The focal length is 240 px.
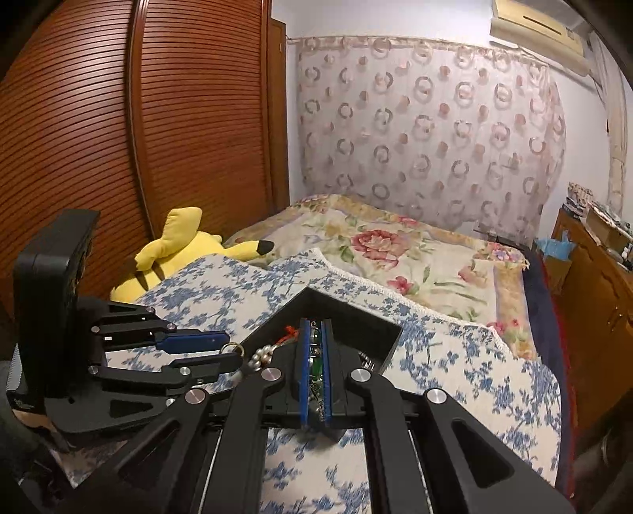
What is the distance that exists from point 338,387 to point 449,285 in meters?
0.909

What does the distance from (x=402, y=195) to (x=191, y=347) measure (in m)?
2.029

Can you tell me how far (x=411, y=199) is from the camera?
1.876 meters

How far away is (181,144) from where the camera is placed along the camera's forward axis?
75.6cm

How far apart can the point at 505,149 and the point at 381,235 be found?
131.9cm

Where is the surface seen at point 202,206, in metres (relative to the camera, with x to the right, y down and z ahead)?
(-0.488, -0.260, 0.959)

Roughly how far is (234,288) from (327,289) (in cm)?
37.0

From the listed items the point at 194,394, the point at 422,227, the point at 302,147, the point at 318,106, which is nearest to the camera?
the point at 194,394

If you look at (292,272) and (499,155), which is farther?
(499,155)

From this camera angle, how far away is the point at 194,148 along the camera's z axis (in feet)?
2.679

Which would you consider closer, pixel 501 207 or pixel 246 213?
pixel 246 213

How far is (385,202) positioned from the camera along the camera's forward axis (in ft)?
6.570

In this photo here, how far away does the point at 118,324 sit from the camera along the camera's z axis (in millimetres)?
133

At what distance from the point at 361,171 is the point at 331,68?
0.978m

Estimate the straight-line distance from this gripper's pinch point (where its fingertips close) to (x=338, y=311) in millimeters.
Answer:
158

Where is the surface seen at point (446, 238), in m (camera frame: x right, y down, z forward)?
(0.675, -0.145, 1.122)

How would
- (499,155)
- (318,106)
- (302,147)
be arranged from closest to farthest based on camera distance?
1. (499,155)
2. (318,106)
3. (302,147)

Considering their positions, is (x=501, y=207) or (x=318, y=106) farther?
(x=318, y=106)

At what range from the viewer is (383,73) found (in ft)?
4.652

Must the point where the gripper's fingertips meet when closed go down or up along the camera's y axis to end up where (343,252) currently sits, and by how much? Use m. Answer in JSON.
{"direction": "up", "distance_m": 0.094}

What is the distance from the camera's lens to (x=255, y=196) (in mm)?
1240

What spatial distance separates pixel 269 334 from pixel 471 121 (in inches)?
77.61

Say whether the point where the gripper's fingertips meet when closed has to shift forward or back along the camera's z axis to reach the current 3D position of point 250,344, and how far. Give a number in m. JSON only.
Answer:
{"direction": "forward", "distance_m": 0.110}

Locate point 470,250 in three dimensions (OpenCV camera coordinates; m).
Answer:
(0.767, -0.080, 1.024)

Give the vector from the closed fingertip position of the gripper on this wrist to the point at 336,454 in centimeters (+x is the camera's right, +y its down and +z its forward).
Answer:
(1.9, 14.1, 5.2)

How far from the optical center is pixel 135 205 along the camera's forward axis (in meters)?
0.699

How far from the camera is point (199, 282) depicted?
1.332 feet
